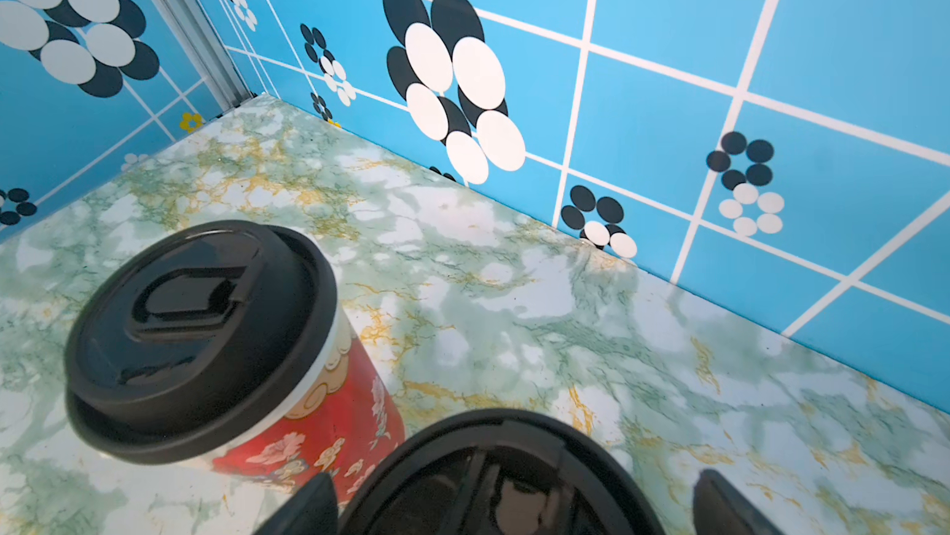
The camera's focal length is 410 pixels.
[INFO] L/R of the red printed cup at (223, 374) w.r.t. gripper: left
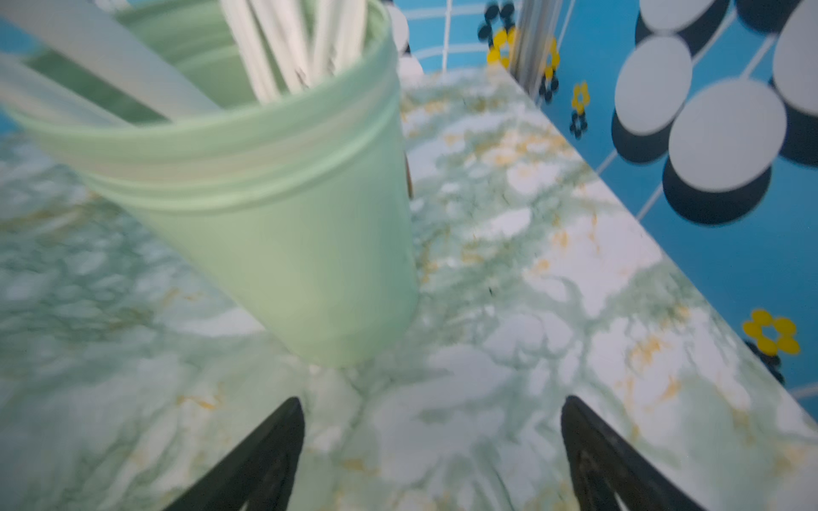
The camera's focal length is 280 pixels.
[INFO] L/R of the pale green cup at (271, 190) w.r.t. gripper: left
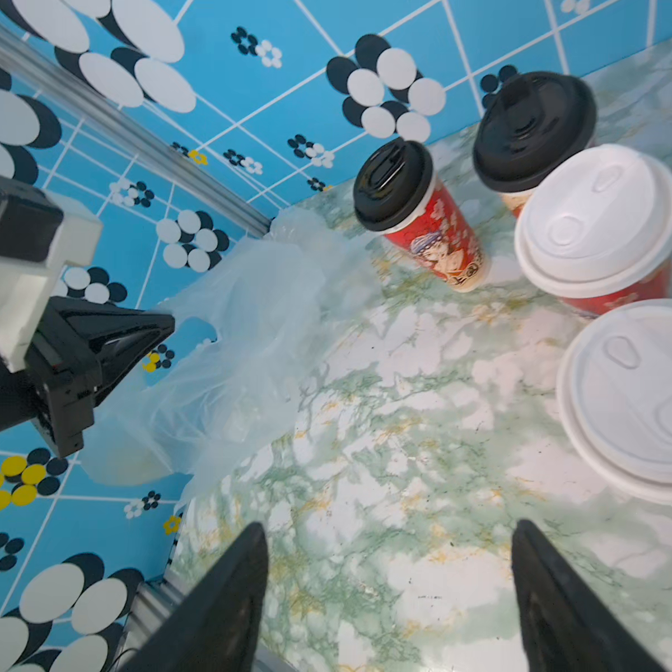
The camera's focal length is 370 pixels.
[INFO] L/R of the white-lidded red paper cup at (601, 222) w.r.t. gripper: right
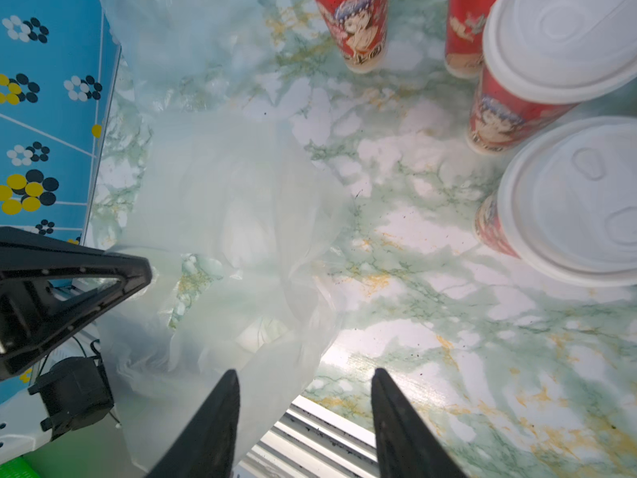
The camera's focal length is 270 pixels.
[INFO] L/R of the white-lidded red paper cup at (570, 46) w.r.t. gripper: right
